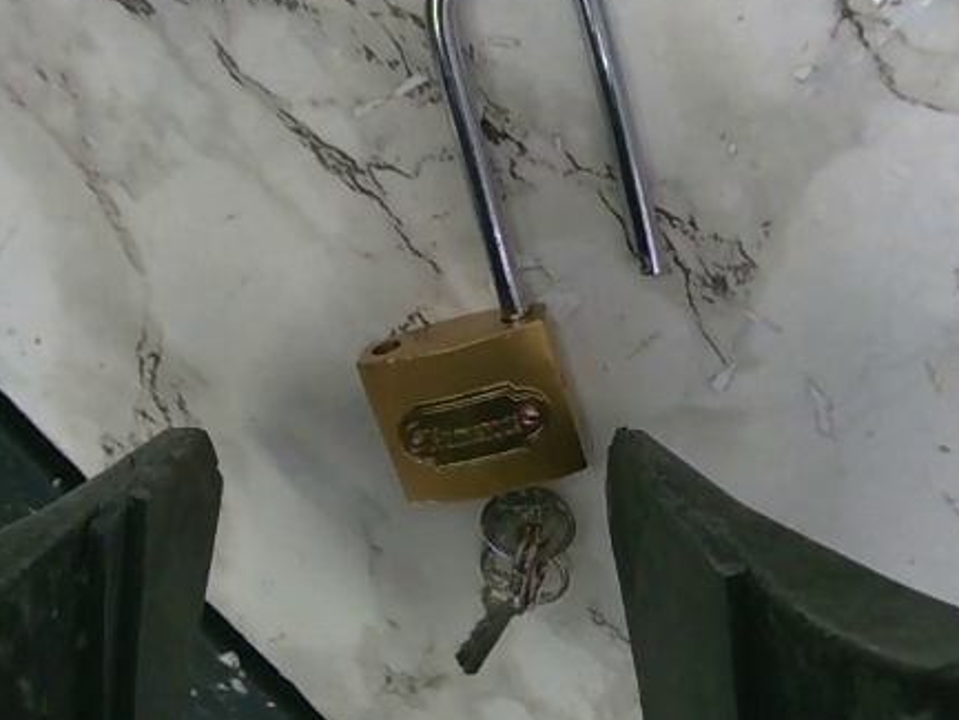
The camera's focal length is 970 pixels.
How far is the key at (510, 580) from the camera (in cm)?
16.9
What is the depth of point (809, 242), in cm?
13.8
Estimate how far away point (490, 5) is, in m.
0.133
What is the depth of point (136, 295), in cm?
16.1
